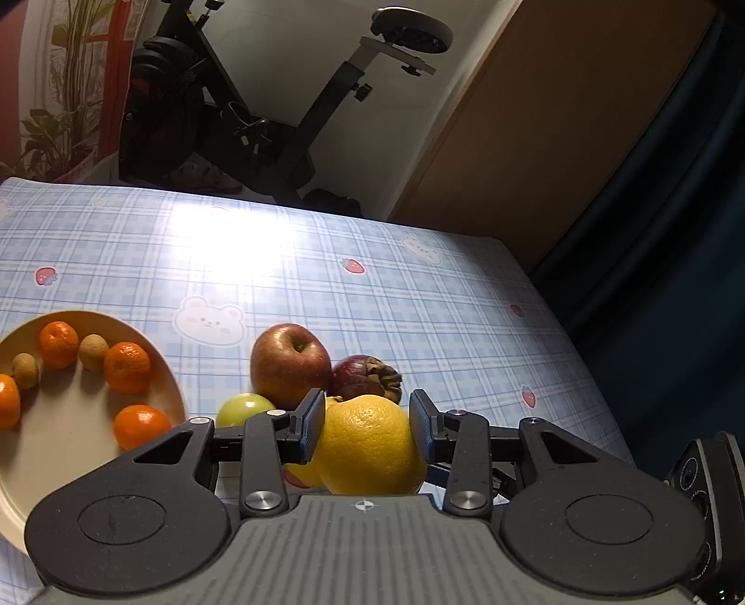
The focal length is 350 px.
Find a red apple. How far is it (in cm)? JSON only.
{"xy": [291, 362], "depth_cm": 23.4}
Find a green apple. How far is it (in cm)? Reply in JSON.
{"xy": [241, 406], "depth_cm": 20.9}
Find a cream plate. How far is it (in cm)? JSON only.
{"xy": [86, 404], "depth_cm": 19.0}
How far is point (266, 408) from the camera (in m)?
0.217
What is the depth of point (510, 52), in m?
0.399
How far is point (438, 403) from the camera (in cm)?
33.3
